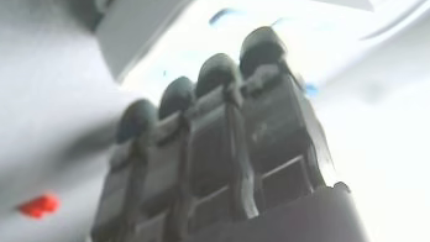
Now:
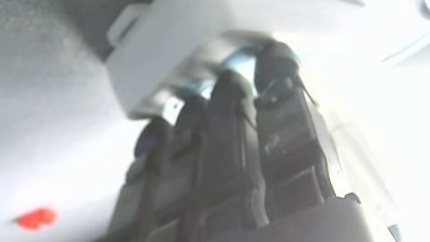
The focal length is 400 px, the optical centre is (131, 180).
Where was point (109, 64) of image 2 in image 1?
[98, 35]
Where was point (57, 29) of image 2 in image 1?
out of view
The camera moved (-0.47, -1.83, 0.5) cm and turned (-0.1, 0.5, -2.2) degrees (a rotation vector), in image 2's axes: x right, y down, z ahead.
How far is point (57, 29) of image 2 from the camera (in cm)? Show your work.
Same point in image 1: out of view, so can't triangulate
Depth ≈ 16.5 cm
